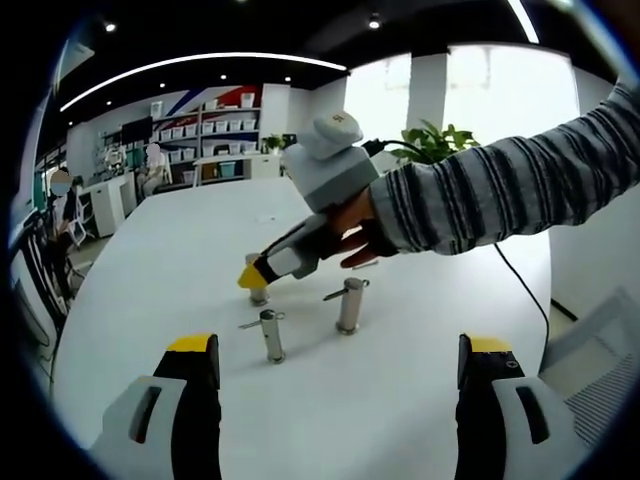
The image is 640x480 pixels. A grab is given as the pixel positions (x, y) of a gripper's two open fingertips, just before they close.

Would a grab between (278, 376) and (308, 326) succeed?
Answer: No

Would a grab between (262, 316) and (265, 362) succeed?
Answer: Yes

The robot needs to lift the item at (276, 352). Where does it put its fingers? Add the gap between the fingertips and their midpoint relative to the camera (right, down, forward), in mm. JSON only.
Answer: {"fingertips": [[243, 354], [293, 321]], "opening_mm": 58, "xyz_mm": [-55, 81, 167]}

